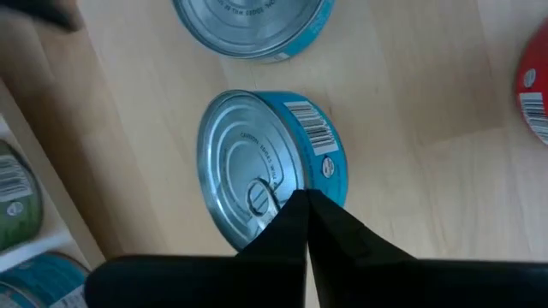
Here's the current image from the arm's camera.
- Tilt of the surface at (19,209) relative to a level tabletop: 88 degrees
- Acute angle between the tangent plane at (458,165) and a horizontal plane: 0 degrees
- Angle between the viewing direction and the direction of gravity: 19 degrees
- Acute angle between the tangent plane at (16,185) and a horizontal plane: 90 degrees
